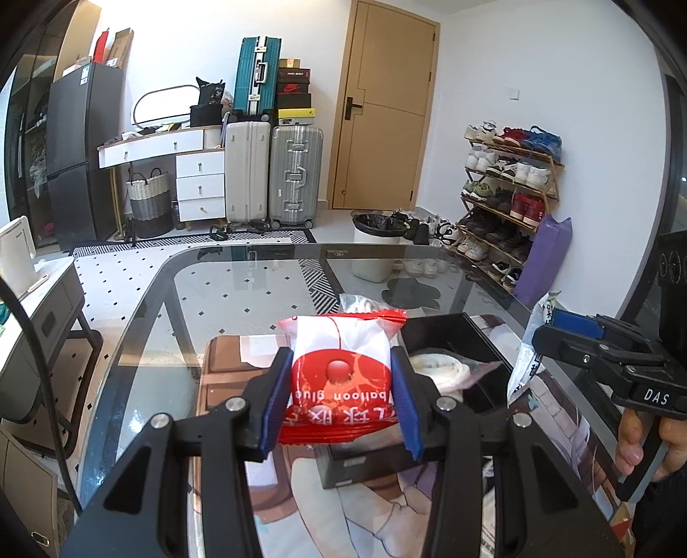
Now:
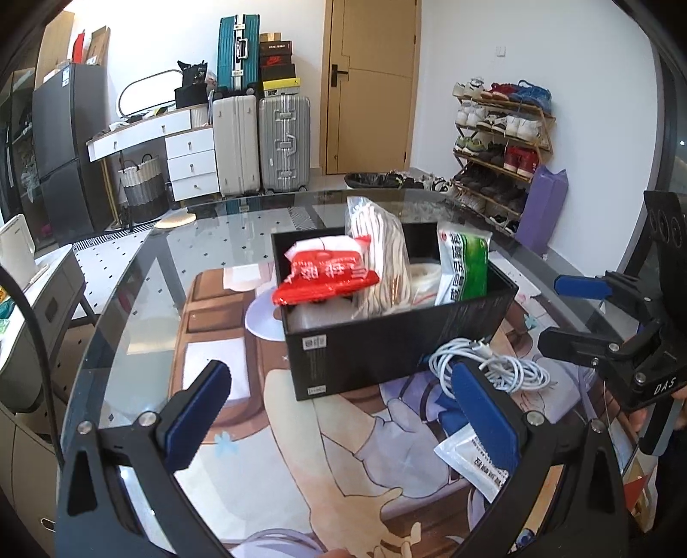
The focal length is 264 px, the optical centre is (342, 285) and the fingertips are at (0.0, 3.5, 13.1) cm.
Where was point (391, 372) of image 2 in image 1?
[407, 462]
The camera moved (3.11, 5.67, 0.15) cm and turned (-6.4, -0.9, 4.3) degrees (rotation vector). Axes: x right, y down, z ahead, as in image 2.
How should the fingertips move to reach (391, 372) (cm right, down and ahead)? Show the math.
In image 1: (407, 462)
Lens distortion: too large to triangulate
Depth by eye ≈ 18.3 cm
Right of the camera ≈ 3.6 cm
Down from the camera ≈ 6.4 cm
Offset = (right, down, depth) - fingertips = (3.6, 6.4, 18.3) - (0.0, 3.5, 13.1) = (3.6, 2.9, 5.2) cm
Between the fingers? no
